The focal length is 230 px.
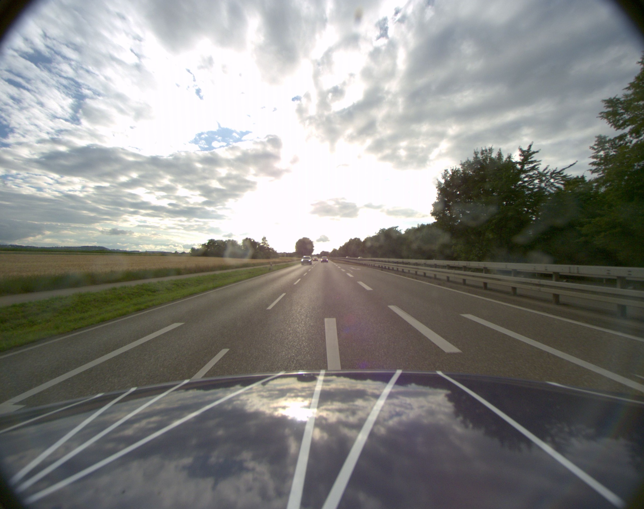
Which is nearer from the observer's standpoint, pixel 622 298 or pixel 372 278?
pixel 622 298

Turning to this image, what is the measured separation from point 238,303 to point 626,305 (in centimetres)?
984

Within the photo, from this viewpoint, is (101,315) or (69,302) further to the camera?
(69,302)

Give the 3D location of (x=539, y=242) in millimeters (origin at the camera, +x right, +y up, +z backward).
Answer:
(19599, 1351, -20516)

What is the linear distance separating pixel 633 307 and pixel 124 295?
17.5m

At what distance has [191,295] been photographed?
10215 millimetres

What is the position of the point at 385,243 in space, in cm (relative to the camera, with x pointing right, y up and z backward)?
(1692, 362, -6173)

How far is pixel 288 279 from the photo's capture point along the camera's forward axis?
634 inches

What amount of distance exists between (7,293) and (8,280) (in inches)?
44.2

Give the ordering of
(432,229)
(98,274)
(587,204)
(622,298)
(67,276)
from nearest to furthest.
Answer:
1. (622,298)
2. (67,276)
3. (98,274)
4. (587,204)
5. (432,229)

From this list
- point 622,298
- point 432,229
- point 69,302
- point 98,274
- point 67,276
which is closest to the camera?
point 622,298

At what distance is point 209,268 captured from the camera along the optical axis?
2848cm

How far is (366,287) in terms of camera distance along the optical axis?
11249mm

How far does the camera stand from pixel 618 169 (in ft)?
39.7

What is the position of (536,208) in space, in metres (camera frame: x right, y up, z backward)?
(18.31, 4.19, -19.41)

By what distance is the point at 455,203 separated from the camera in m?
25.3

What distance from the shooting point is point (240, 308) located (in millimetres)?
7524

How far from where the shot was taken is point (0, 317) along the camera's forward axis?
7160mm

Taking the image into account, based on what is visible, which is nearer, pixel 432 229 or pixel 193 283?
pixel 193 283

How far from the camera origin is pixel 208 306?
8.07 m

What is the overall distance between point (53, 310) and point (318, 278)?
12309 millimetres

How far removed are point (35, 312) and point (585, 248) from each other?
35.4 m

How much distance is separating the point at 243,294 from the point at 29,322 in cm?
654
